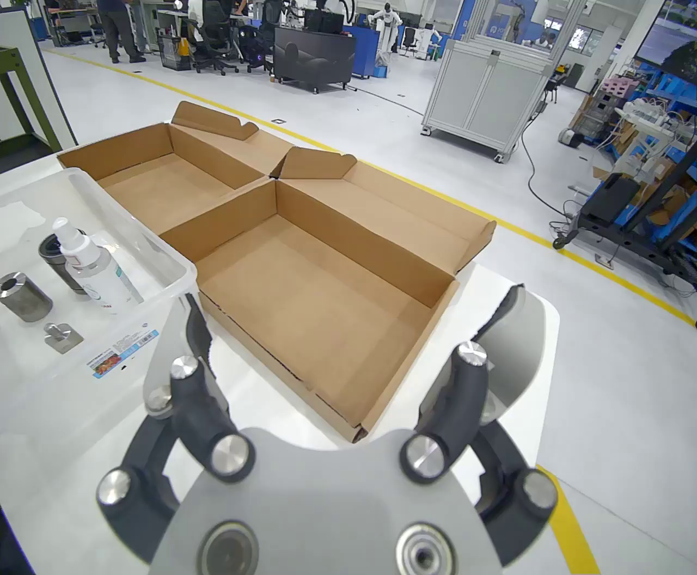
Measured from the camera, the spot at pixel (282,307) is 34.9 centimeters away.
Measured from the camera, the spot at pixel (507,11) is 211.5 centimeters away.
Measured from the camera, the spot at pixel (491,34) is 227.8 centimeters away.
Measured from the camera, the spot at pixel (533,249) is 161.3 centimeters away.
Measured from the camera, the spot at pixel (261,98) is 301.1 centimeters away.
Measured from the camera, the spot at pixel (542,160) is 285.4 centimeters away.
